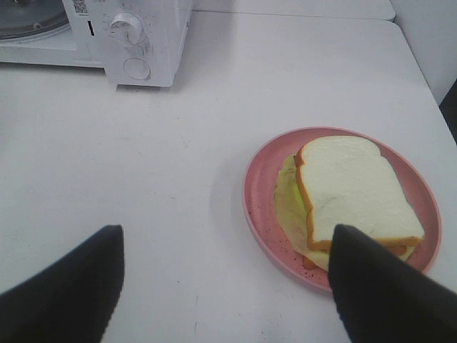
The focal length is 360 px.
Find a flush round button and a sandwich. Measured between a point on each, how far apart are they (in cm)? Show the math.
Flush round button: pixel (137, 68), depth ≈ 49.3 cm
Sandwich: pixel (338, 180), depth ≈ 37.1 cm
Gap across the image ≈ 28.1 cm
Depth gap = 49.3 - 37.1 = 12.2 cm
Total distance = √(gap across the image² + depth gap²) = √(28.1² + 12.2²) = 30.6 cm
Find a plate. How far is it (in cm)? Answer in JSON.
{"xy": [264, 167], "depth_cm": 43.0}
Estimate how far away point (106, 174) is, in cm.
43.7
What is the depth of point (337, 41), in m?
0.633
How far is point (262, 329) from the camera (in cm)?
33.0
